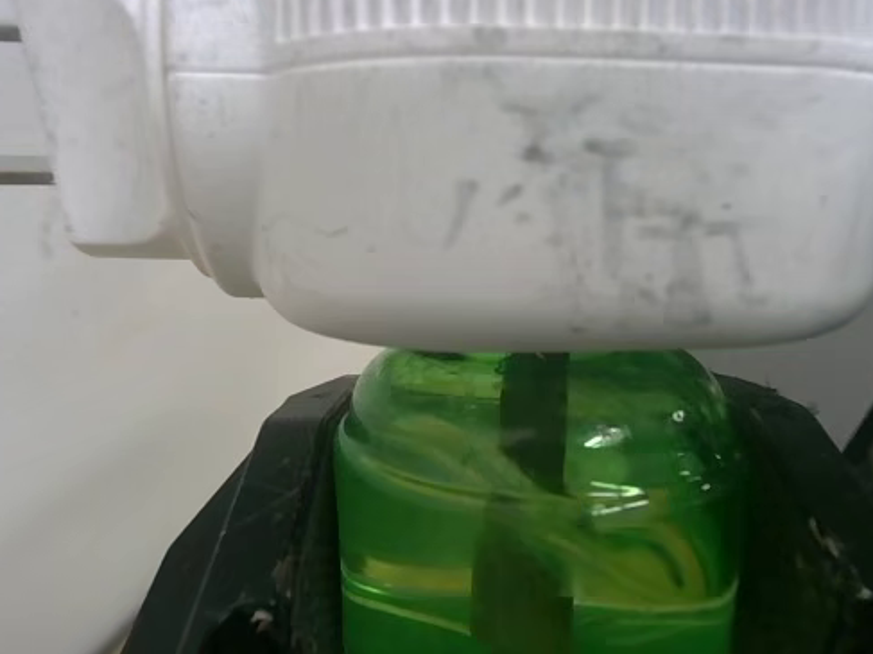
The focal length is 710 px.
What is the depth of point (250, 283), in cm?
6.1
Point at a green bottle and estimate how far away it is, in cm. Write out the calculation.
Position in the image: (540, 504)
Edges: (343, 556), (737, 556)
Size in the image = 737 − 343 = 394 px
Real size ≈ 3.8 cm
Distance = focal length × real size ÷ size in the image = 710 × 3.8 ÷ 394 = 6.8 cm
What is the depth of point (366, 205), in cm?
5.3
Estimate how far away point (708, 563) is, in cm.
6.6
